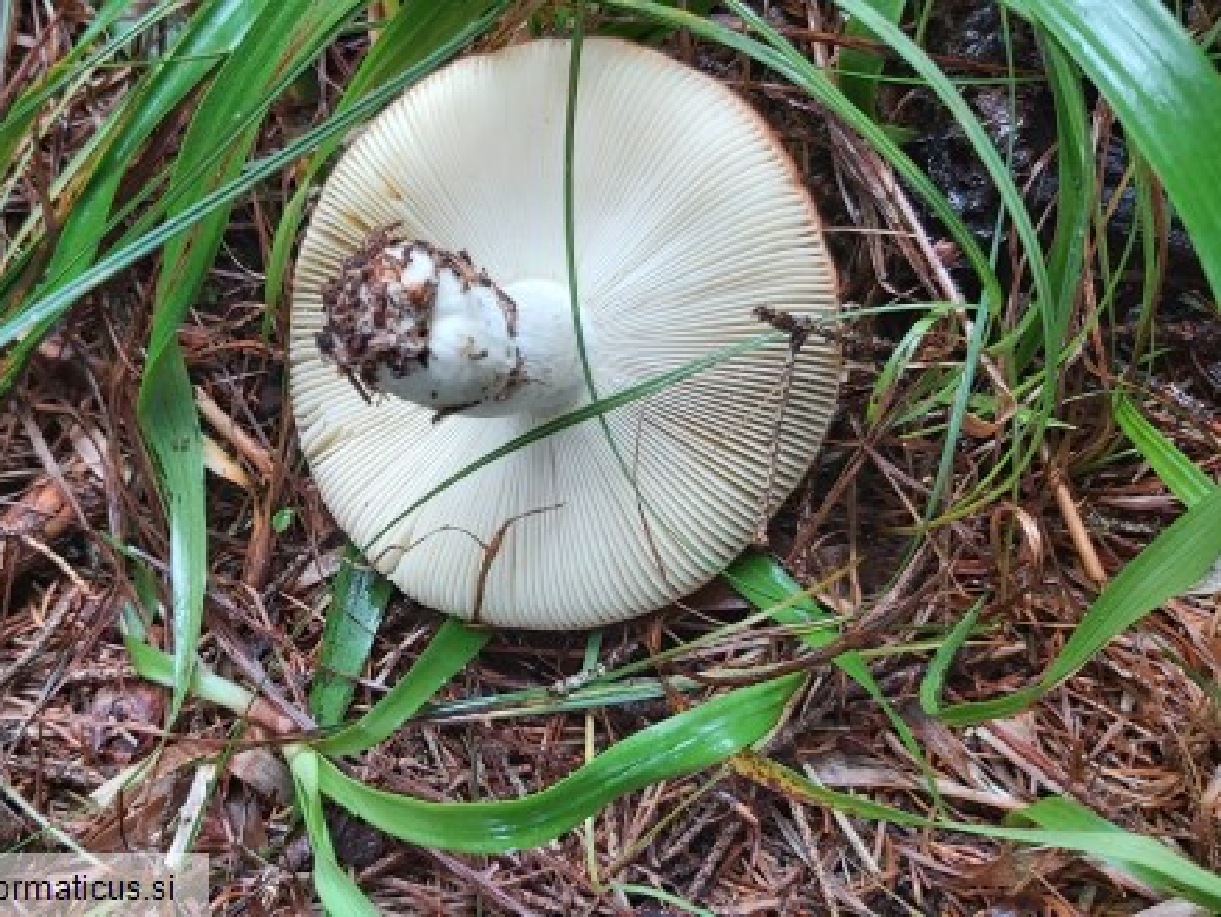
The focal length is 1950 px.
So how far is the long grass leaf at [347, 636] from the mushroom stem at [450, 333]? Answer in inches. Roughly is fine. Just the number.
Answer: 3
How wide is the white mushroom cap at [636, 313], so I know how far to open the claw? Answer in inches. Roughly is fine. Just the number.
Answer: 4
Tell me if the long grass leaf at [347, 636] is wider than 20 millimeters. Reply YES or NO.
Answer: NO
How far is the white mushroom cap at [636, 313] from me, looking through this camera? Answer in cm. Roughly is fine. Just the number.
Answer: 34
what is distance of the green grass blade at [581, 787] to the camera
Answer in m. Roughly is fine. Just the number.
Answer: 0.33
